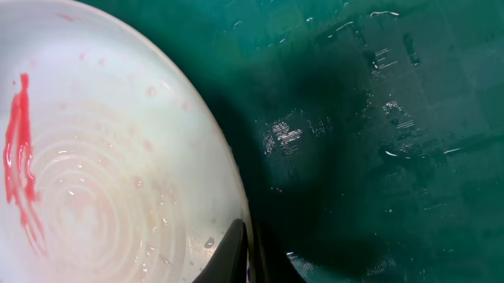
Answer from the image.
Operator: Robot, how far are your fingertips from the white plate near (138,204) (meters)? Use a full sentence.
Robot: Measured at the fingertips, my distance to the white plate is 0.057 m.
